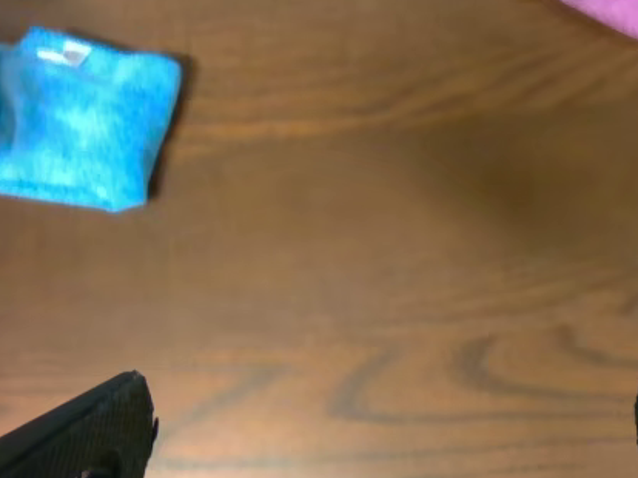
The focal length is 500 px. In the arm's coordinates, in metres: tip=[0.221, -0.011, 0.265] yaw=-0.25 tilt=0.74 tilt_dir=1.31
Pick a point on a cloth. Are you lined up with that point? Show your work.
Cloth: at (73, 97)
Where the gripper would land if lowered straight down: (381, 396)
Gap right in the image ≈ -0.234 m
Gap up in the image ≈ 0.211 m
Image right, in the arm's axes = (cos(yaw), sin(yaw)) = (cos(-0.25), sin(-0.25)) = (0.969, -0.247)
Image up, in the arm's axes = (-sin(yaw), cos(yaw)) = (0.247, 0.969)
Move = gap right × image right + gap up × image up = -0.234 × (0.969, -0.247) + 0.211 × (0.247, 0.969) = (-0.175, 0.262) m
Target = tip + move = (0.221, -0.011) + (-0.175, 0.262) = (0.046, 0.251) m
Length of the move = √((-0.175)² + 0.262²) = 0.315 m
Lined up (within 0.02 m)? 0.315 ≥ 0.02, so no
